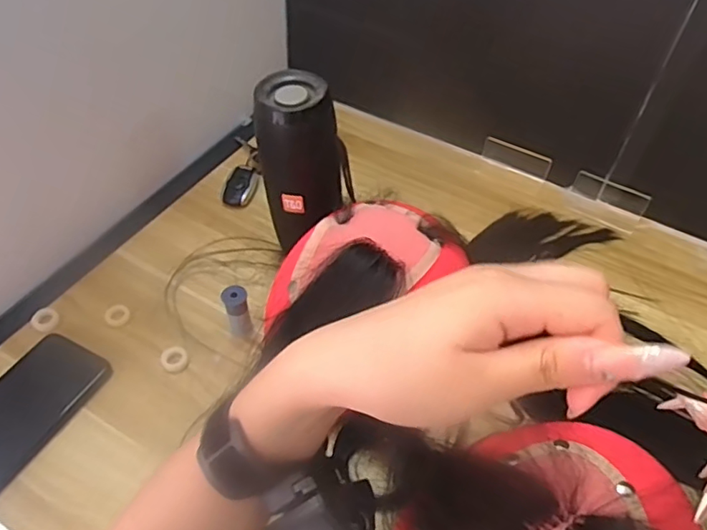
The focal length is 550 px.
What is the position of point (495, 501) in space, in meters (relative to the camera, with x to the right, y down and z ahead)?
(0.082, 0.136, 0.302)

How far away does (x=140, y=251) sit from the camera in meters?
0.580

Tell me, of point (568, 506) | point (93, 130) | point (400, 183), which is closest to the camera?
point (568, 506)

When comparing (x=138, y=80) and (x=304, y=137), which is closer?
(x=304, y=137)

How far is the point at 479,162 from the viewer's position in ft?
2.250

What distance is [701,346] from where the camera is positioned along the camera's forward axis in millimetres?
508

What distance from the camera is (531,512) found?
293 millimetres

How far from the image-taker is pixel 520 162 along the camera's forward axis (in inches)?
26.45

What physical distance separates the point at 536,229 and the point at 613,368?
0.439 meters

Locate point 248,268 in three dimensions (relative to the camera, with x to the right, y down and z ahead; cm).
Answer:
(-10.8, 0.5, 56.9)

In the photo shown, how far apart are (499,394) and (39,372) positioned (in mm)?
426

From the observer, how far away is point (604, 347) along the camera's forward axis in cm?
19.5

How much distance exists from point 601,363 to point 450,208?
1.499ft

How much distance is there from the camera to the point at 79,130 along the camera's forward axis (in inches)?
19.66

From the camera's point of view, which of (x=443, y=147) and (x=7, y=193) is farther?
(x=443, y=147)

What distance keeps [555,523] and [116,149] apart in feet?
1.657

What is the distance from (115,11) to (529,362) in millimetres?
462

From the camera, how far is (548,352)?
0.201 m

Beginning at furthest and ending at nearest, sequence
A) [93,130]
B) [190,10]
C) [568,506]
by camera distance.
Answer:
1. [190,10]
2. [93,130]
3. [568,506]

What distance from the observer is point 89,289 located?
21.42 inches

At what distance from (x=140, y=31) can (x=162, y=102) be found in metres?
0.078

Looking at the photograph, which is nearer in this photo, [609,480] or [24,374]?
[609,480]

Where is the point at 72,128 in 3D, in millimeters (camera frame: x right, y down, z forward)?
(-244, -117, 489)
